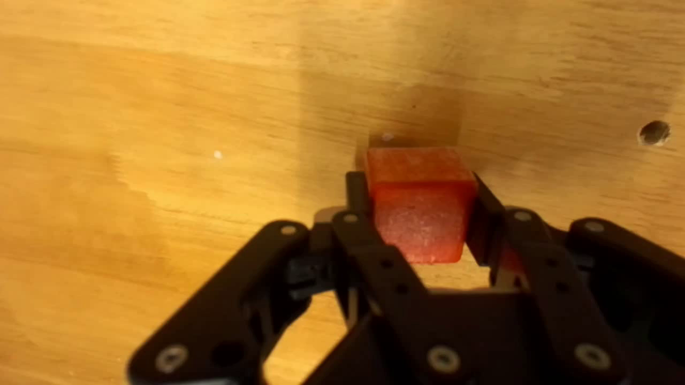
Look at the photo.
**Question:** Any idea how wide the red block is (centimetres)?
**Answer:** 3.4

